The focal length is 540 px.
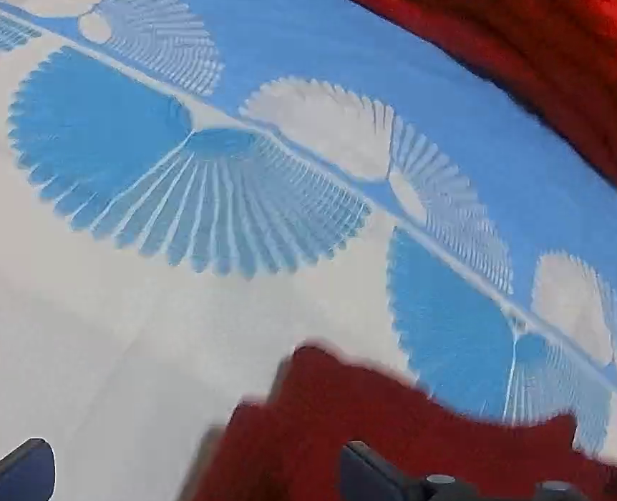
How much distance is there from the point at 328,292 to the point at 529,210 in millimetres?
341

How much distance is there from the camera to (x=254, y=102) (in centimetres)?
44.8

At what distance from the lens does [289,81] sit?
0.494 m

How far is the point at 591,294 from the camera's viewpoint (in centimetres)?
55.2

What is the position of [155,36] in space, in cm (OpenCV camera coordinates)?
(-13.1, -20.1, 45.2)

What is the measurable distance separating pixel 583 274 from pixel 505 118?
10.20 inches

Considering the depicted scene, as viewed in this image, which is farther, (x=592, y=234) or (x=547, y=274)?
(x=592, y=234)

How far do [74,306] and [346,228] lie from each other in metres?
0.211

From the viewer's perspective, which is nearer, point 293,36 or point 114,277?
point 114,277

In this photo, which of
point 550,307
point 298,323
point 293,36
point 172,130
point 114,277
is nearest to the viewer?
point 114,277

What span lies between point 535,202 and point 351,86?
0.842 feet

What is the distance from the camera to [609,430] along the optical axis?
43.4 cm

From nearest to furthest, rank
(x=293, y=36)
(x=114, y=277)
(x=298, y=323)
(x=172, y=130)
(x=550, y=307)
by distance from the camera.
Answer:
(x=114, y=277)
(x=298, y=323)
(x=172, y=130)
(x=550, y=307)
(x=293, y=36)

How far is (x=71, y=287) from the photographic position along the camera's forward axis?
27.1 cm

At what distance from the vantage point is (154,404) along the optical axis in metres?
0.255

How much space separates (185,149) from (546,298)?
14.31 inches

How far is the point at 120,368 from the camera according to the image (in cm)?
25.8

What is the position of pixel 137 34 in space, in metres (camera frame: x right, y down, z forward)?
(-0.146, -0.202, 0.443)

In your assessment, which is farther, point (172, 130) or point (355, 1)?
point (355, 1)

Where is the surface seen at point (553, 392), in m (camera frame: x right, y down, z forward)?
(0.219, 0.113, 0.420)

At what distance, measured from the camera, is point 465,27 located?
715 millimetres

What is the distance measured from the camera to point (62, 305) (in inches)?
10.33

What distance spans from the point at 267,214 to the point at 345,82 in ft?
0.787
